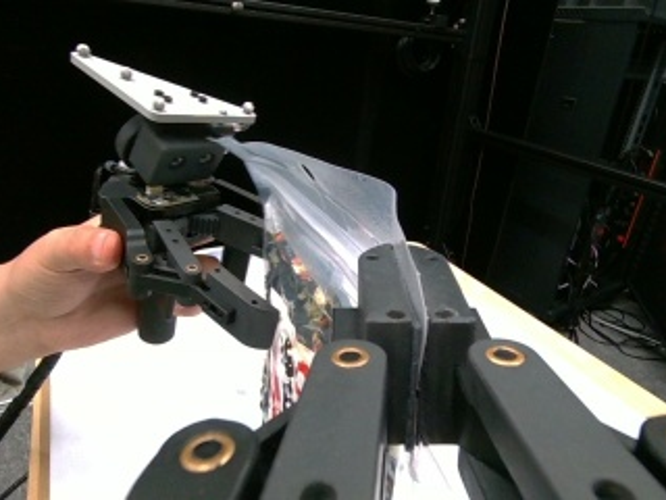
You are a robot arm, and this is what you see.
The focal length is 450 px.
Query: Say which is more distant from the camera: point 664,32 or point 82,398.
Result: point 664,32
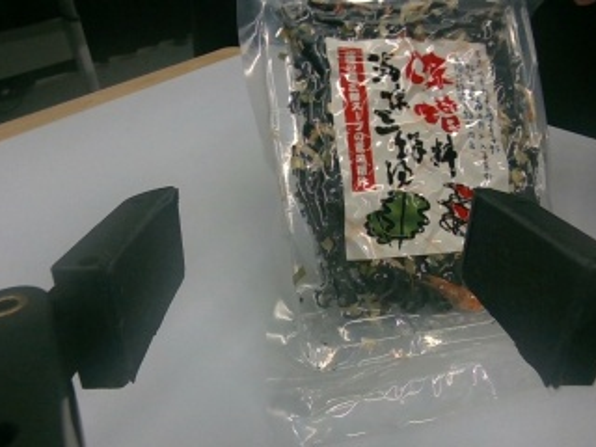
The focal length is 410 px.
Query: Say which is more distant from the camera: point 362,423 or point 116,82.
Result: point 116,82
